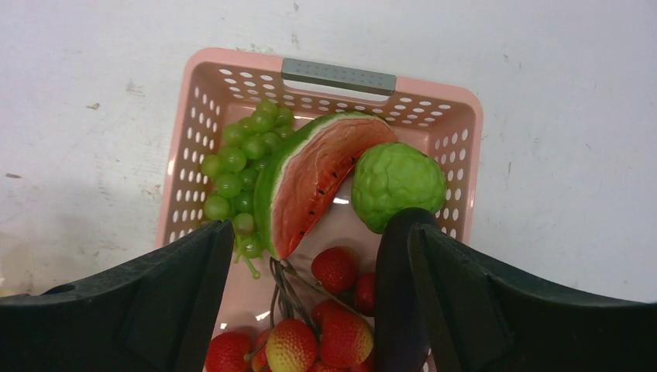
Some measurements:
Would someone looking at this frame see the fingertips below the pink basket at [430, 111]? yes
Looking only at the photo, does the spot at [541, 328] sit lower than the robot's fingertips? yes
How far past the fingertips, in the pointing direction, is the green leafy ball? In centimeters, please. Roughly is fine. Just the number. 7
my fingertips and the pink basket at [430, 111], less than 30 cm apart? yes
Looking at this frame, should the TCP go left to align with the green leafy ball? no
